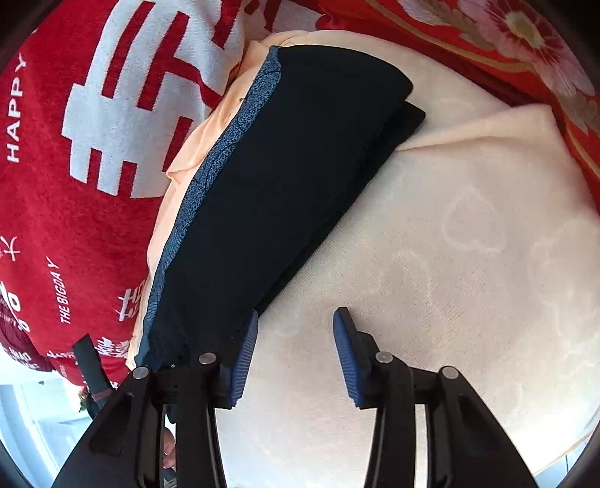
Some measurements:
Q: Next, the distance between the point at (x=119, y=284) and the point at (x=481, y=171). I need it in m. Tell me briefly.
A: Around 0.516 m, point to point.
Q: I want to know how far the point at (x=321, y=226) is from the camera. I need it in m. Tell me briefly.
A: Around 0.136 m.
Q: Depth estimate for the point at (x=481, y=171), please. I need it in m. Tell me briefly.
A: I'd say 0.076 m.
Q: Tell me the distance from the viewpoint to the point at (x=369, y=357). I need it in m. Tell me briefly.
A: Approximately 0.075 m.
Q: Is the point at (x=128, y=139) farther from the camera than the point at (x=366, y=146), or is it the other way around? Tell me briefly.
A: The point at (x=128, y=139), I'd say.
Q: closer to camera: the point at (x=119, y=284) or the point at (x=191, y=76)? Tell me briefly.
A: The point at (x=191, y=76) is nearer the lens.
